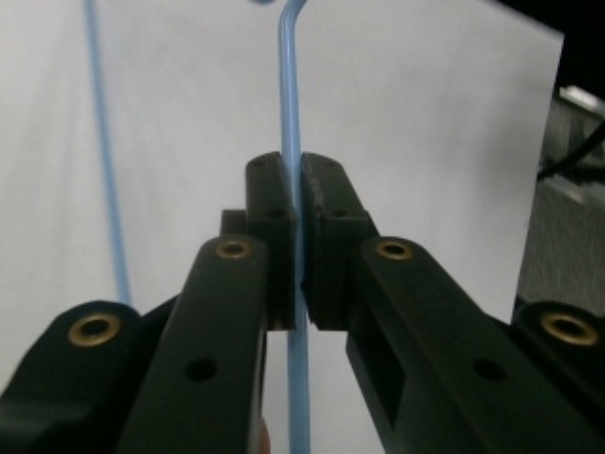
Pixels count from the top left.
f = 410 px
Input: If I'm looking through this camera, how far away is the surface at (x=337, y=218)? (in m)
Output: About 0.086m from the camera.
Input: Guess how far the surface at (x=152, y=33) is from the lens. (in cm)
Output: The camera is 25.8cm from the surface at (x=152, y=33).
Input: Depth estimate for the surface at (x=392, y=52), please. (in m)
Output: 0.317m.
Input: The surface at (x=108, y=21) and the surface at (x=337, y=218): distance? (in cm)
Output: Looks like 24.7cm.
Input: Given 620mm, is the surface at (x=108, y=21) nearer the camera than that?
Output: Yes.
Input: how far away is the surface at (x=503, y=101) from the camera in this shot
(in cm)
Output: Somewhere near 32.7cm.
